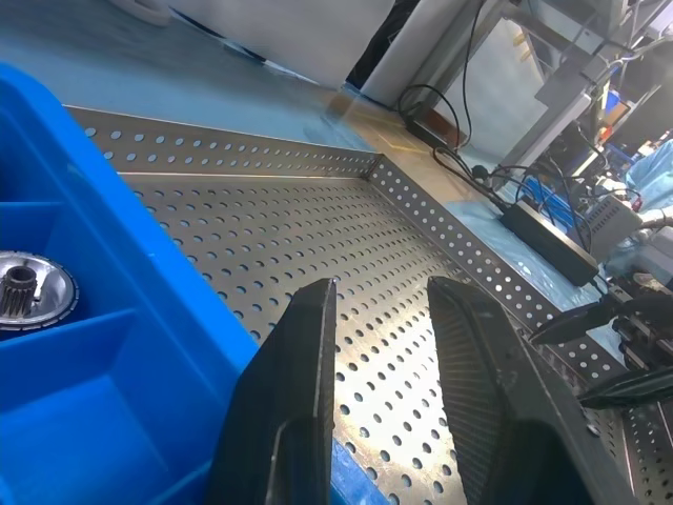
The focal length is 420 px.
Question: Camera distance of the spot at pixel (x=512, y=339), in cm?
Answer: 7.3 centimeters

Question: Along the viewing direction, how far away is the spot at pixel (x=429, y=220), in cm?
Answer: 49.2 centimeters

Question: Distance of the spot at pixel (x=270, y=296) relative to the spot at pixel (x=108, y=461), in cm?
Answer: 12.4 centimeters

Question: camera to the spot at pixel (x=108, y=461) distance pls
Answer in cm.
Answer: 12.9 centimeters

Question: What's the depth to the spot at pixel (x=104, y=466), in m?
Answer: 0.127 meters

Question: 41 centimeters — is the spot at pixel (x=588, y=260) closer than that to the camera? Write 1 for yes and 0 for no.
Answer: 0

